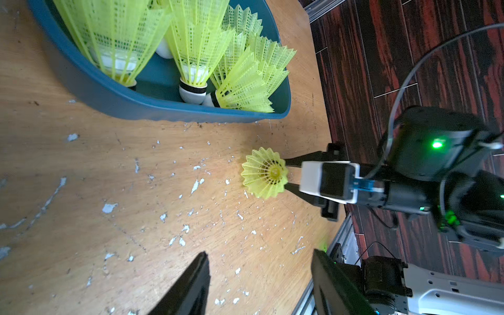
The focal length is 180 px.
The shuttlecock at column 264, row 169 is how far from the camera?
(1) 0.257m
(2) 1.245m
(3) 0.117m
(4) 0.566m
(1) 0.257m
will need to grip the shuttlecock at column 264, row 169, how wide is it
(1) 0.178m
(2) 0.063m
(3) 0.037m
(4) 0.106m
(2) 0.063m
